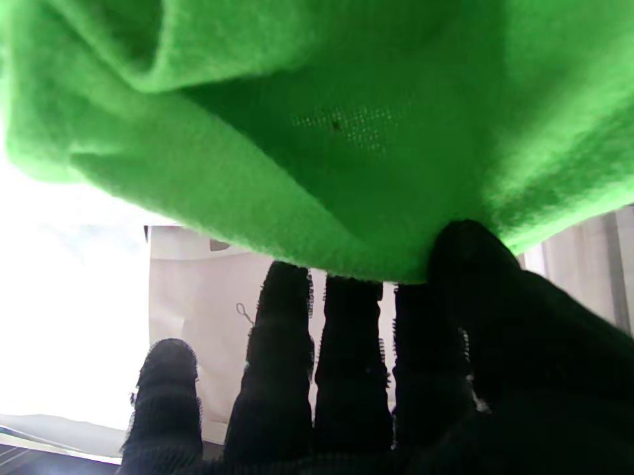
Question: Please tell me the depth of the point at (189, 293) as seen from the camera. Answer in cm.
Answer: Approximately 58.5 centimetres.

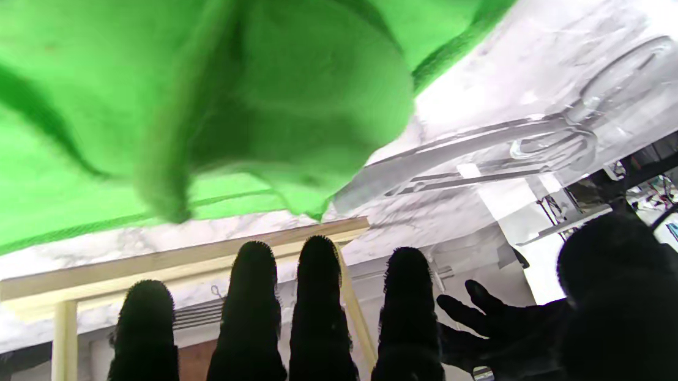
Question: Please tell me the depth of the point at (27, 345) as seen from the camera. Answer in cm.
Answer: Approximately 37.5 centimetres.

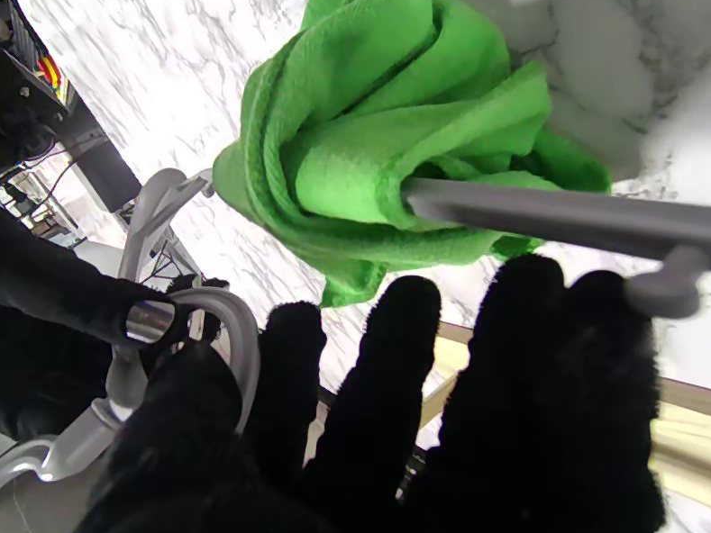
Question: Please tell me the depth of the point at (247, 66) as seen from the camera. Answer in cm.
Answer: Approximately 36.4 centimetres.

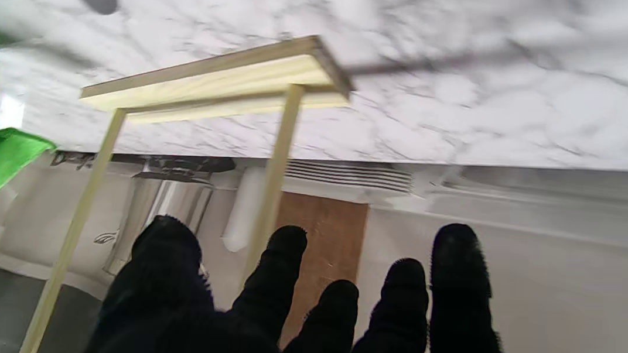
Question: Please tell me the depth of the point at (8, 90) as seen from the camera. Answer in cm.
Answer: Approximately 44.5 centimetres.

